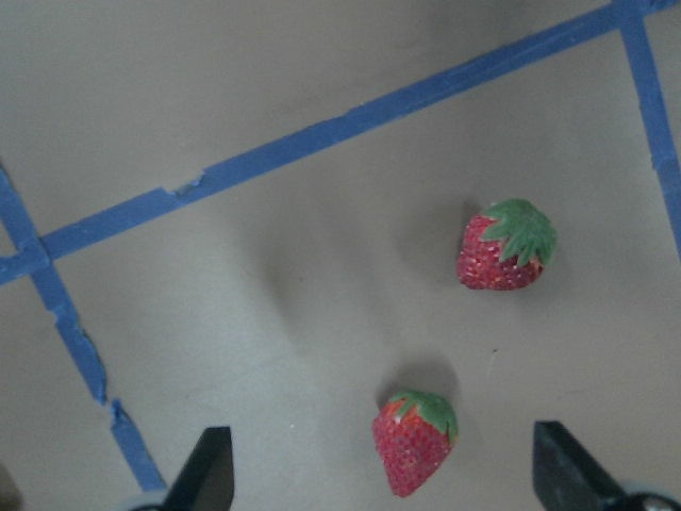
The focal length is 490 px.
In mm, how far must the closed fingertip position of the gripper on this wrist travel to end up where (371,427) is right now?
50

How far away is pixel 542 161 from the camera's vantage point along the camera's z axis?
7.80 inches

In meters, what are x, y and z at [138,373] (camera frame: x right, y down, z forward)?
(-0.080, 0.046, 0.195)

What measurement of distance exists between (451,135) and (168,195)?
0.365ft

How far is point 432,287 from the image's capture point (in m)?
0.202

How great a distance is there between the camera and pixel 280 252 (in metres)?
0.194

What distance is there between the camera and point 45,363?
191 millimetres

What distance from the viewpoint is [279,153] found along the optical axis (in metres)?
0.188

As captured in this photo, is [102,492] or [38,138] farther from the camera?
[102,492]

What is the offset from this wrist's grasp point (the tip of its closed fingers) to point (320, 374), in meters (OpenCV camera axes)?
(-0.021, -0.010, 0.042)

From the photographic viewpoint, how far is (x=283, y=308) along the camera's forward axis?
197mm

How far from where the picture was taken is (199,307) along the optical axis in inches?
7.63

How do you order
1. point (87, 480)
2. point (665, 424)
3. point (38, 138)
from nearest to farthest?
point (38, 138)
point (87, 480)
point (665, 424)

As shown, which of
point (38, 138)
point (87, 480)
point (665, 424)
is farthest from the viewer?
point (665, 424)

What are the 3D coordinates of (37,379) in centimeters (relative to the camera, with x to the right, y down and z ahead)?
(-11.9, 4.8, 19.2)

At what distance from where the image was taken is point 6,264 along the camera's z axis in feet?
0.606

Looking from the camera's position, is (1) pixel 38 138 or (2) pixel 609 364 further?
(2) pixel 609 364

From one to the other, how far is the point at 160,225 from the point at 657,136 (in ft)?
0.662

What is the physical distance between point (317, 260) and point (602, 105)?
0.130m

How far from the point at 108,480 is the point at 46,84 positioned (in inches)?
6.13

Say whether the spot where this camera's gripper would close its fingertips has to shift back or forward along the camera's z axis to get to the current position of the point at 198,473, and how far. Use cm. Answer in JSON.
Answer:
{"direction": "back", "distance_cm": 4.2}

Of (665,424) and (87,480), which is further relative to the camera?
(665,424)

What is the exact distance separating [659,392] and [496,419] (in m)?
0.075

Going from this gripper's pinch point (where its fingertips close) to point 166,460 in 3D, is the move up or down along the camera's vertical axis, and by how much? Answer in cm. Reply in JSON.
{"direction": "down", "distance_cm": 2.5}

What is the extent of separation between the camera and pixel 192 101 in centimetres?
18.2

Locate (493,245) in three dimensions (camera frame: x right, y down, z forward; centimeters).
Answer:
(5.3, -0.4, 17.2)

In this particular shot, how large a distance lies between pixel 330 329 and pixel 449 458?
0.259 ft
